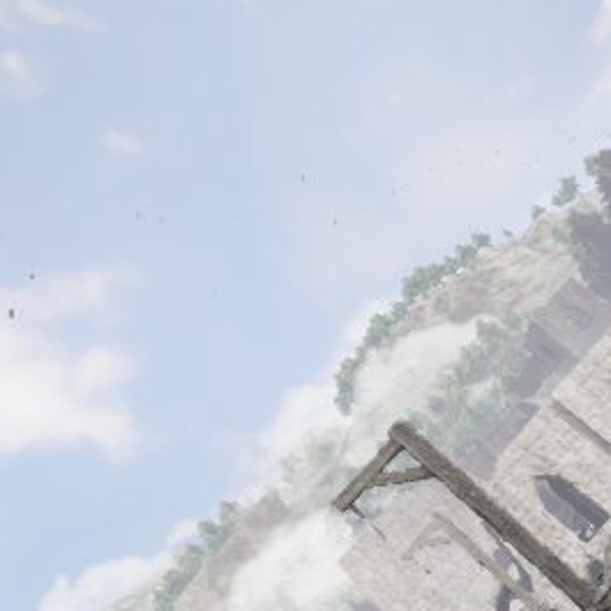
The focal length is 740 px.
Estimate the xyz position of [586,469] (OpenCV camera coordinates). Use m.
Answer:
(13.66, 7.92, 33.22)

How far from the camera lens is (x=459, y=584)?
50.9 meters

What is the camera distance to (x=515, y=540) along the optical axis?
9418mm

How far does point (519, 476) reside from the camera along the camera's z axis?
1333 inches

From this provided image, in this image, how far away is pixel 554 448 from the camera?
34.0 meters

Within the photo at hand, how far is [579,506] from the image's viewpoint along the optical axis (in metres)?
33.6

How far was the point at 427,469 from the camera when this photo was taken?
33.3ft

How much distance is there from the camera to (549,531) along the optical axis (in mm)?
32559

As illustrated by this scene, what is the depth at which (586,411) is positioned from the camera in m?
33.9

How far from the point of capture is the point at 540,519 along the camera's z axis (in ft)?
108
